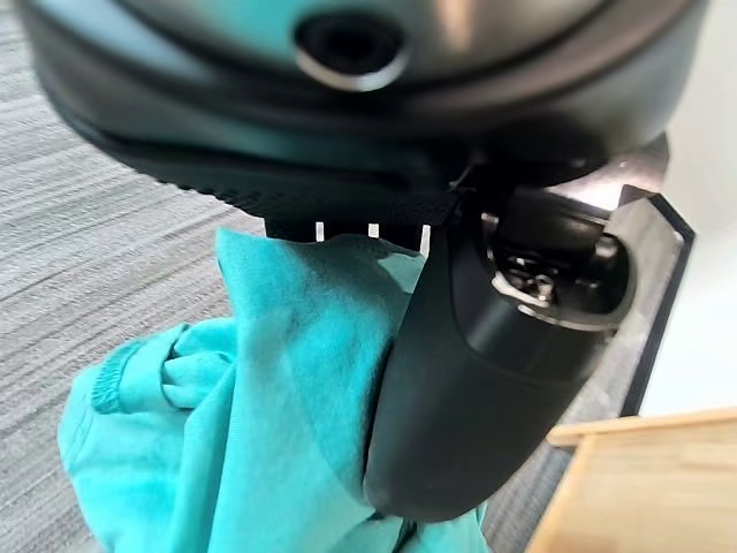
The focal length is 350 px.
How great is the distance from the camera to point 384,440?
0.252ft

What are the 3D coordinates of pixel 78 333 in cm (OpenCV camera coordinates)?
(-36.3, 5.2, 41.3)

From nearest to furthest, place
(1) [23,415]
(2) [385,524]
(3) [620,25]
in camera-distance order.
(3) [620,25] → (2) [385,524] → (1) [23,415]

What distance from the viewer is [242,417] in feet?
0.26

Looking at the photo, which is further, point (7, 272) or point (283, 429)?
point (7, 272)

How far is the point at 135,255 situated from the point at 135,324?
0.330 feet

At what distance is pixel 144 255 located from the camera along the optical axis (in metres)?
0.48

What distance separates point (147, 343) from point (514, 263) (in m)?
0.14

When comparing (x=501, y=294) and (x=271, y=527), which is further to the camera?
(x=271, y=527)

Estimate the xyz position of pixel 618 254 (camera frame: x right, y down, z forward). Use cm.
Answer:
(4.2, -0.6, 6.2)

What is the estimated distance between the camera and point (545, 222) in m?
0.06

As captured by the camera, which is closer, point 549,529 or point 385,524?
point 385,524

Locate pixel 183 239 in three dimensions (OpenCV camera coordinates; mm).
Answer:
(-296, -75, 513)

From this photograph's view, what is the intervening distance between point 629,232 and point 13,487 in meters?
1.29

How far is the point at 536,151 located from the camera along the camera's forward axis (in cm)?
5.1

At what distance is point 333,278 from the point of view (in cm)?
8.6

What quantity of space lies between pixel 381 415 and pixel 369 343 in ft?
0.05

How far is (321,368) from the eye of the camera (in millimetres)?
80

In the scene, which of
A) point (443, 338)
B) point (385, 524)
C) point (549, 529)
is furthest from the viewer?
point (549, 529)

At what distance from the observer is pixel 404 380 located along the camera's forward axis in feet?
0.23

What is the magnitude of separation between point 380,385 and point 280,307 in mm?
30

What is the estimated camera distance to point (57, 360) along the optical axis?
1.292ft

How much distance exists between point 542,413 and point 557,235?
31mm
